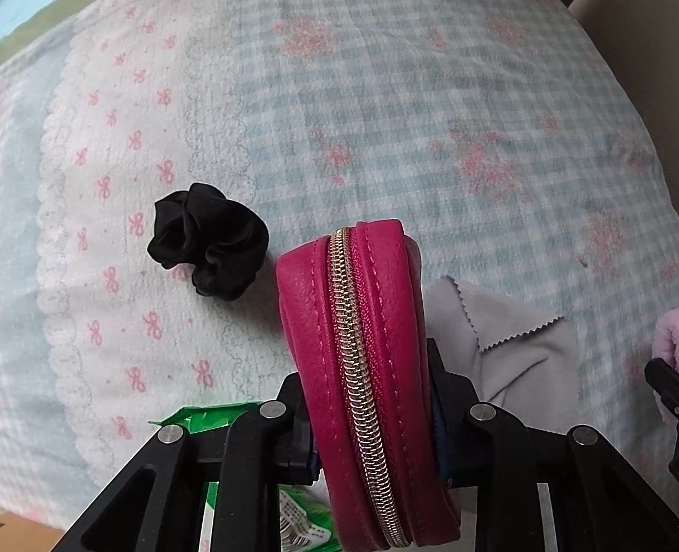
With the red pouch seen at (362, 360) as zero, what's the depth of the spot at pixel (189, 379)? No need to be exact. Spell it out.
one hundred millimetres
Could you estimate how far the spot at pixel (128, 125) is from the camera? No need to be exact. Spell it out.
one hundred ninety millimetres
Who is nearer to the camera, the spot at pixel (388, 405) or the spot at pixel (460, 278)?
the spot at pixel (388, 405)
